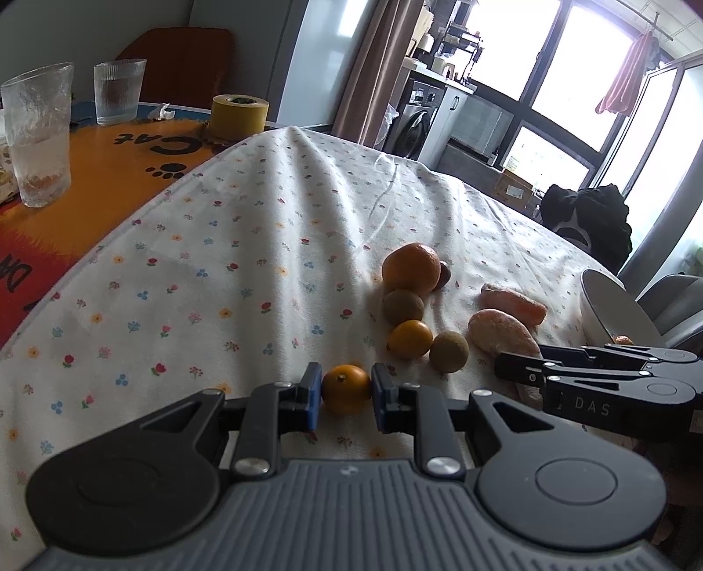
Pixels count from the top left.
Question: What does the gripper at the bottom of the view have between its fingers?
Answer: A small, round orange fruit is between its fingers.

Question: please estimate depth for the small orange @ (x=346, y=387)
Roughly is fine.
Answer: 14 centimeters

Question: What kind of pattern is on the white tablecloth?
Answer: Small, colorful flowers

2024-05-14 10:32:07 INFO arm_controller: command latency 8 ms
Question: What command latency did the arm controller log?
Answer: The logged command latency was 8 ms.

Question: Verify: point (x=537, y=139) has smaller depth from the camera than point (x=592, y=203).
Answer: No

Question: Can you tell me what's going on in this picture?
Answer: A black gripper reaches over a table with a floral cloth where several round fruits and other items are laid out, while a second gripper comes in from the right in a room with large windows.

